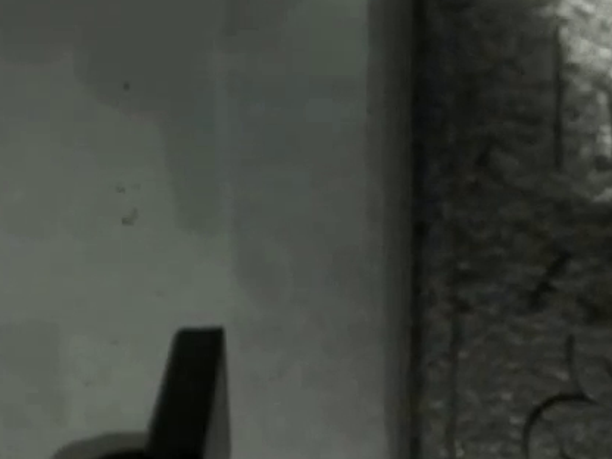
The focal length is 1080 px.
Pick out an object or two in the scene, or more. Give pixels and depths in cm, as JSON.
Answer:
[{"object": "dark block", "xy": [598, 208], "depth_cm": 15.3}]

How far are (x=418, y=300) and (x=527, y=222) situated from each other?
0.020 metres

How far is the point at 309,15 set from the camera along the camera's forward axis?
0.176 m

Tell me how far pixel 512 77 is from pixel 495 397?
0.048 m

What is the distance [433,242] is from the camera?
6.19 inches

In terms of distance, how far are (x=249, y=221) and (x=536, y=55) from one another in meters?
0.060

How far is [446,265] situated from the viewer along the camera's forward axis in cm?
15.8

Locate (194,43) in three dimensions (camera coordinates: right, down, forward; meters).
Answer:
(-0.018, -0.031, 0.179)

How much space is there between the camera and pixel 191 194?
186 mm

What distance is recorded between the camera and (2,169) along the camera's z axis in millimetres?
189

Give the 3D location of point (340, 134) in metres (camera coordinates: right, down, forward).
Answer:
(0.006, -0.016, 0.180)

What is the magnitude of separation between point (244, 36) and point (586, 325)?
0.072 m

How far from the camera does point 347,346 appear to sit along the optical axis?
0.188 m

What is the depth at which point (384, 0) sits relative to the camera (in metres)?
0.174

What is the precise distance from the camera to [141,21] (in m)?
0.179
